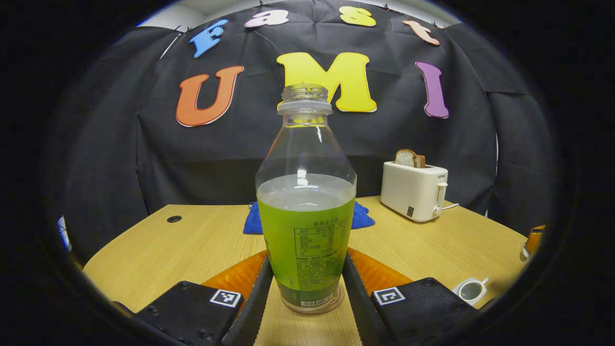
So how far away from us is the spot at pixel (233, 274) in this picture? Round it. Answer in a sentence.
The spot at pixel (233, 274) is at a depth of 0.09m.
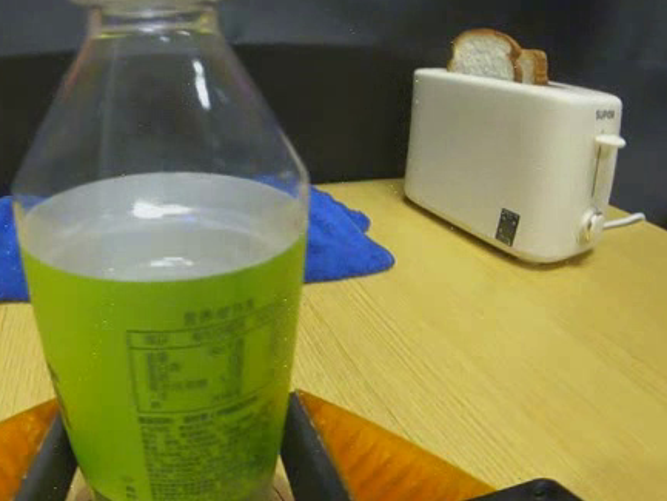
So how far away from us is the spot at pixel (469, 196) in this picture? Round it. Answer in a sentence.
The spot at pixel (469, 196) is at a depth of 0.41m.
